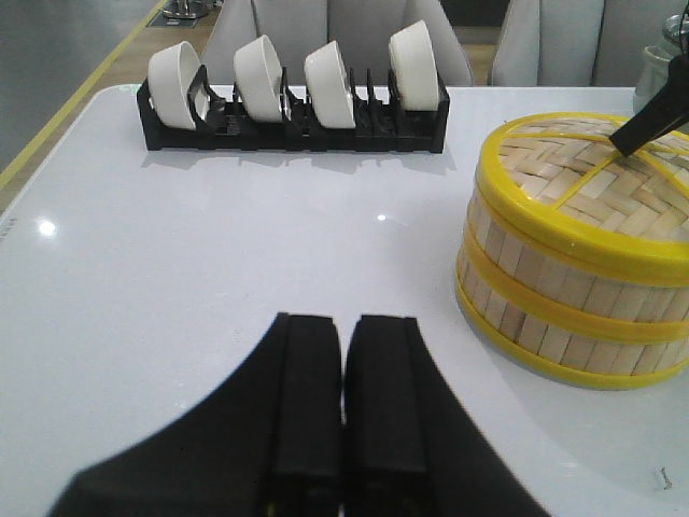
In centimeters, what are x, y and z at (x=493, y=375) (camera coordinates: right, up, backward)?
(12.3, -11.7, -44.0)

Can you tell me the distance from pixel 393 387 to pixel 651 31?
3.798 feet

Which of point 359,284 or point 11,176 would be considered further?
point 11,176

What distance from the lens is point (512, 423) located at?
1.329 feet

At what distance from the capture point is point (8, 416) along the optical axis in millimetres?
399

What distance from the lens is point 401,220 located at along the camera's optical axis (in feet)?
1.993

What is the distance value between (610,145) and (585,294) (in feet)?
0.417

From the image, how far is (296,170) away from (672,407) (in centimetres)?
47.3

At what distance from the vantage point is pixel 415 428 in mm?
79

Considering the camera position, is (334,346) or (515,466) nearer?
(334,346)

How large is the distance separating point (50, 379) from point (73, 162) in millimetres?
351

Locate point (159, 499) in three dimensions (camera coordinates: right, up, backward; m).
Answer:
(-0.021, -0.030, -0.060)

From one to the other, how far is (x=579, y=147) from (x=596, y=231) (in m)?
0.097

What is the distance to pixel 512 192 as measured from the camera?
1.306ft

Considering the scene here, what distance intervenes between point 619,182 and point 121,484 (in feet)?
1.328

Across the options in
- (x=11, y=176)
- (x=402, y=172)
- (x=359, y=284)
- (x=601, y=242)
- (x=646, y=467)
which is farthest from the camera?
(x=11, y=176)

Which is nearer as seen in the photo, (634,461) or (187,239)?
(634,461)

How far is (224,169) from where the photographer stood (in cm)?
68.2

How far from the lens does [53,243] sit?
55.8 centimetres

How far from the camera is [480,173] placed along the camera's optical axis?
43.4cm

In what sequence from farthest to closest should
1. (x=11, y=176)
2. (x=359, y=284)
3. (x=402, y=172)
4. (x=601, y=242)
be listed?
(x=11, y=176) → (x=402, y=172) → (x=359, y=284) → (x=601, y=242)

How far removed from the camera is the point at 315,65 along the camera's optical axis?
2.232 ft

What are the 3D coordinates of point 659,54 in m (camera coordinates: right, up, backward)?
(0.418, 0.239, -0.708)
